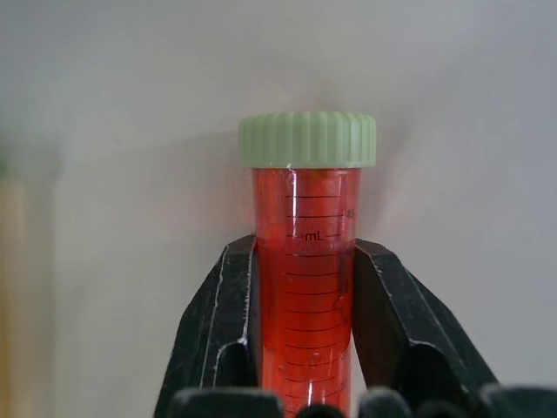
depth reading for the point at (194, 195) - 110 millimeters.
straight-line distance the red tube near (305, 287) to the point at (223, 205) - 41 millimeters.
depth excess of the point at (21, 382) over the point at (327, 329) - 32 millimeters.
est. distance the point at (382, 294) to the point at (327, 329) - 23 millimeters.
